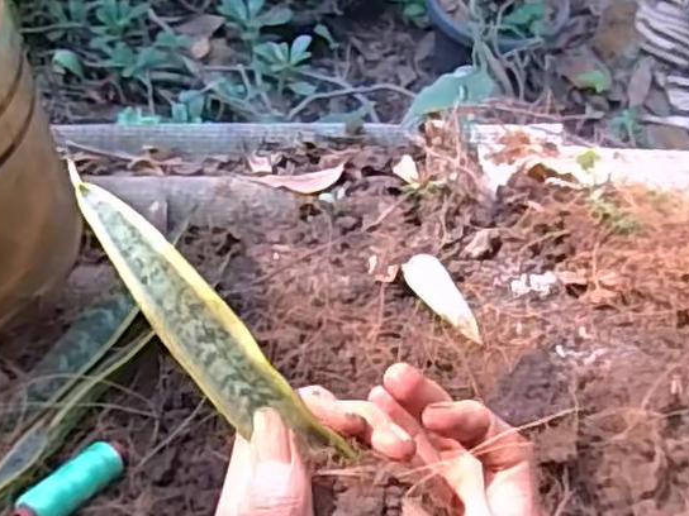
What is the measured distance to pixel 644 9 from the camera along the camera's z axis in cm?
214.2

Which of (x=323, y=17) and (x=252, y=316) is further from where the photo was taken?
(x=323, y=17)

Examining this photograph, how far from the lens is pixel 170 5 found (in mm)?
2085

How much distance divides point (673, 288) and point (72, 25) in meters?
1.756

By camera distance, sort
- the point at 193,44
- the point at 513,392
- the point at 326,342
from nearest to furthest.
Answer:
the point at 513,392, the point at 326,342, the point at 193,44

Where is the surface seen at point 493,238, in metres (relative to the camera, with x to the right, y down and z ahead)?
(0.093, -0.012, 0.501)

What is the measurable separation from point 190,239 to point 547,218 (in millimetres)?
223

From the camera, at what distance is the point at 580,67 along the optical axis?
2.077 m

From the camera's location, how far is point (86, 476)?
39.4 cm

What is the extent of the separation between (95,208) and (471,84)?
58.41 inches

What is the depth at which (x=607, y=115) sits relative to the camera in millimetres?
1997

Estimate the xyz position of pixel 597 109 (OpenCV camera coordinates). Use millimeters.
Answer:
(631, -371, 2002)

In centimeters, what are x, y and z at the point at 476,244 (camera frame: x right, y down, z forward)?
(8.2, -0.8, 49.9)

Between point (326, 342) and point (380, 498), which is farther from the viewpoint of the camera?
point (326, 342)

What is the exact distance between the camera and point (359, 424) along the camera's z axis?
27.9 centimetres

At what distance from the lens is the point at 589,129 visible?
1.970 m

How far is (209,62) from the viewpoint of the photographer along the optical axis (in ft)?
6.375

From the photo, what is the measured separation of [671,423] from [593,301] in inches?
3.20

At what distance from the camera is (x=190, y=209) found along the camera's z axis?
0.530m

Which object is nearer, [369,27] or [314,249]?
[314,249]

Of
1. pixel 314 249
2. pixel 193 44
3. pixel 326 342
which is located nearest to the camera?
pixel 326 342

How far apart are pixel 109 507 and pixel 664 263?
0.326 m

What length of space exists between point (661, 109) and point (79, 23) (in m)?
1.434
